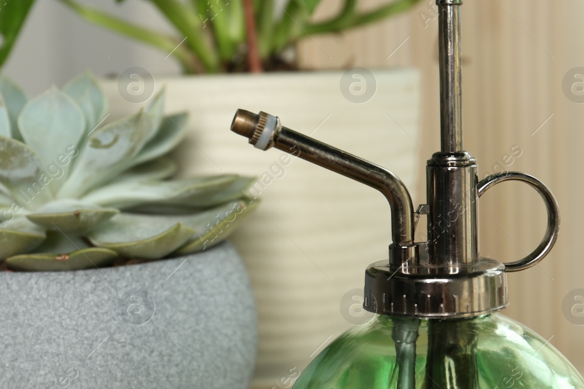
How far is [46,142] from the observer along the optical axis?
0.45 metres

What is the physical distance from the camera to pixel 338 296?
1.82 ft

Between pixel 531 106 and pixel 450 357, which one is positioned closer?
pixel 450 357

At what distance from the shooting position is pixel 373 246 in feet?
1.85

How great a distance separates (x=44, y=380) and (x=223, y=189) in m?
0.15

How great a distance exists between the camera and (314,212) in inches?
21.2

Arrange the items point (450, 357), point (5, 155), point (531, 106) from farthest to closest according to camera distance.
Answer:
point (531, 106) → point (5, 155) → point (450, 357)

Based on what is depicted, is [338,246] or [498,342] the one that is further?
[338,246]

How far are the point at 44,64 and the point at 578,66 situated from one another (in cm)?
69

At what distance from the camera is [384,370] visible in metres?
0.34

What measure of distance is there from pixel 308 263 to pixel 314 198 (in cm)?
4

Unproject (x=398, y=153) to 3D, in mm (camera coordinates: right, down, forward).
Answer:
(71, -28, 567)

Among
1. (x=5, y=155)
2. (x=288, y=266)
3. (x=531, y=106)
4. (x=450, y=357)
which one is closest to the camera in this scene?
(x=450, y=357)

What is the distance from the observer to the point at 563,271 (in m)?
0.81

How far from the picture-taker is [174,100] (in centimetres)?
54

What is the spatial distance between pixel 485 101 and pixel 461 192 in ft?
1.66

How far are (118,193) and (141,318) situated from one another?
0.08 metres

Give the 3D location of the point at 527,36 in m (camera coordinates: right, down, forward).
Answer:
(0.22, -0.15, 0.80)

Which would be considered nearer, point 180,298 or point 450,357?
point 450,357

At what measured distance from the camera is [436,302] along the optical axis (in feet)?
1.08

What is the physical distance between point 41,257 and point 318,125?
0.21 metres

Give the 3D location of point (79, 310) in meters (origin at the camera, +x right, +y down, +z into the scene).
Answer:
(-0.10, 0.06, 0.39)

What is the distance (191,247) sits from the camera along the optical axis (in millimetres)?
438
